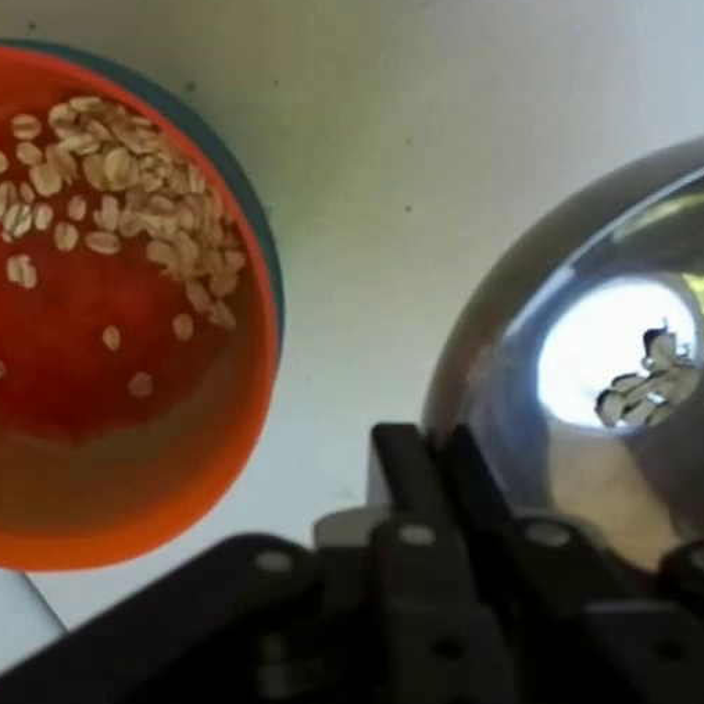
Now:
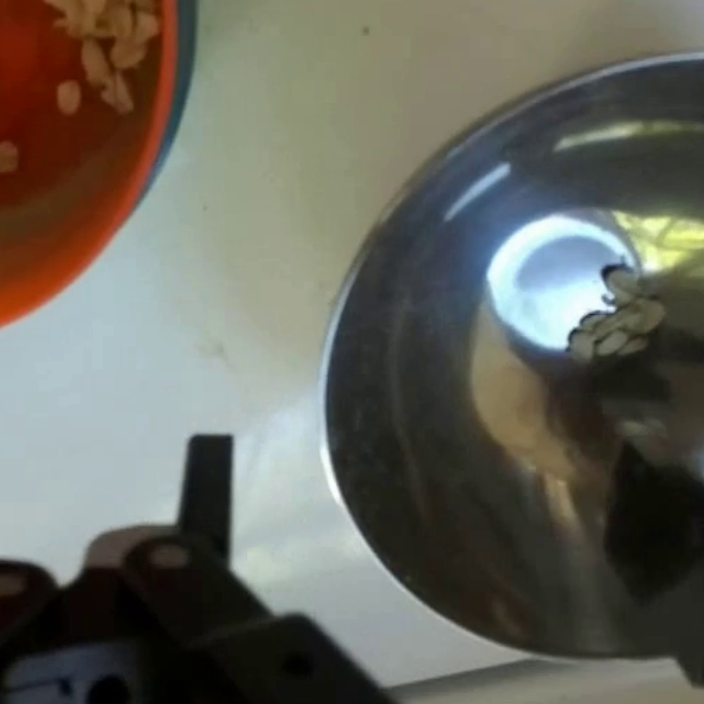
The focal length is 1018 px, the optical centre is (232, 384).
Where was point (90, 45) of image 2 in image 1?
[192, 284]
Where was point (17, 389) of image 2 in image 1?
hidden
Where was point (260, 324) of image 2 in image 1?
hidden
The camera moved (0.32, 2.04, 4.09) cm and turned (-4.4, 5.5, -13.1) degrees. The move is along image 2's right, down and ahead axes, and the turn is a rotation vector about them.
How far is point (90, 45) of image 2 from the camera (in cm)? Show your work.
Match in image 1: (192, 284)
Lens distortion: small
With the camera's turn undone = (192, 284) rotated by (4.4, -5.5, 13.1) degrees = (127, 186)
Parallax in y = 186 − 45 = 141 px
Pixels from centre = 186 − 384 = -198 px
Depth = (focal length × move down − pixels from centre × move ahead) / parallax = (1018 × 2.04 − (-198) × 4.09) / 141 = (2076.72 − (-809.82)) / 141 = 2886.54 / 141 = 20.5 cm
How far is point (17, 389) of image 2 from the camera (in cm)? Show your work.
Match in image 1: hidden, so can't triangulate
Depth ≈ 26.2 cm
